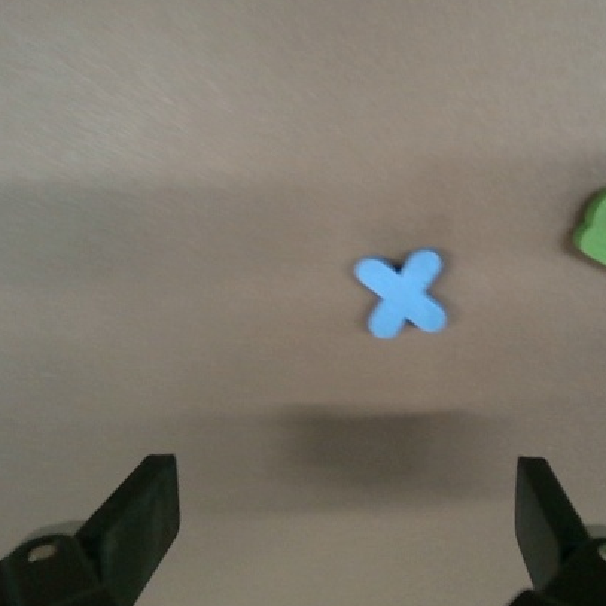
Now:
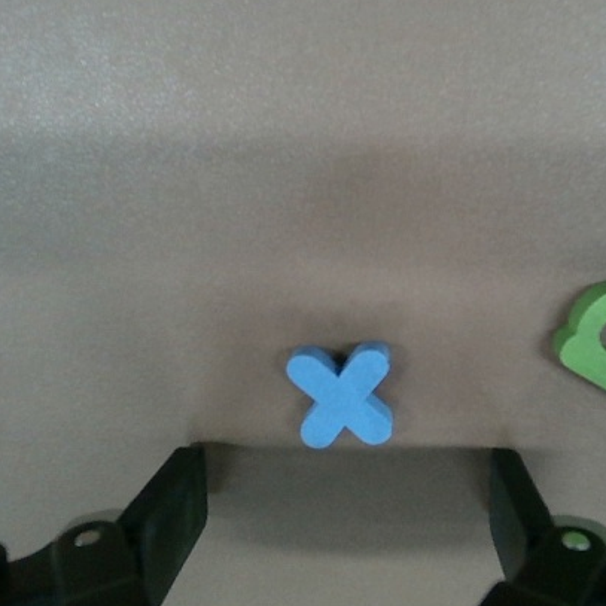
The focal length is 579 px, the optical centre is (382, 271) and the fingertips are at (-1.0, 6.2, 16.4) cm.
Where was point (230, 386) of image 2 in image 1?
[308, 294]
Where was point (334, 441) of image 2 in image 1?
[397, 331]
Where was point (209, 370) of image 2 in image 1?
[290, 281]
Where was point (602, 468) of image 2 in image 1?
out of view
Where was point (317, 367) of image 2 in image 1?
[382, 270]
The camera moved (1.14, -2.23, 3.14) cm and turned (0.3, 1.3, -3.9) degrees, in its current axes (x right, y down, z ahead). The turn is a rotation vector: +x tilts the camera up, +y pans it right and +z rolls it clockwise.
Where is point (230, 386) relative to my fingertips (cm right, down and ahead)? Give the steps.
In image 1: (308, 294)
Lens distortion: small
Corrected for the turn = (308, 294) rotated by (-0.3, -1.3, 3.9) degrees = (293, 292)
Parallax in y = 292 - 386 = -94 px
Pixels from centre = 292 - 271 = 21 px
Depth = (focal length * move down - pixels from centre * move ahead) / parallax = (579 * (-2.23) - 21 * 3.14) / (-94) = (-1291.17 - 65.94) / (-94) = -1357.11 / (-94) = 14.4 cm
Right of the camera = (x - centre x) * depth / focal length = (230 - 382) * 14.4 / 579 = -3.8 cm
Down from the camera = (y - centre y) * depth / focal length = (386 - 271) * 14.4 / 579 = 2.9 cm
From the fingertips = (right, down, depth) - fingertips = (-3.8, 2.9, 14.4) - (-1.0, 6.2, 16.4) = (-2.8, -3.3, -2.0) cm
Between the fingers? no
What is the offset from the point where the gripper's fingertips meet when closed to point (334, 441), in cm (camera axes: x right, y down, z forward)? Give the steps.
In image 1: (397, 331)
Lens distortion: small
Corrected for the turn = (397, 331) rotated by (-0.3, -1.3, 3.9) degrees = (380, 334)
Parallax in y = 334 - 441 = -107 px
Pixels from centre = 334 - 271 = 63 px
Depth = (focal length * move down - pixels from centre * move ahead) / parallax = (579 * (-2.23) - 63 * 3.14) / (-107) = (-1291.17 - 197.82) / (-107) = -1488.99 / (-107) = 13.9 cm
Right of the camera = (x - centre x) * depth / focal length = (334 - 382) * 13.9 / 579 = -1.2 cm
Down from the camera = (y - centre y) * depth / focal length = (441 - 271) * 13.9 / 579 = 4.1 cm
From the fingertips = (right, down, depth) - fingertips = (-1.2, 4.1, 13.9) - (-1.0, 6.2, 16.4) = (-0.2, -2.1, -2.5) cm
Between the fingers? no
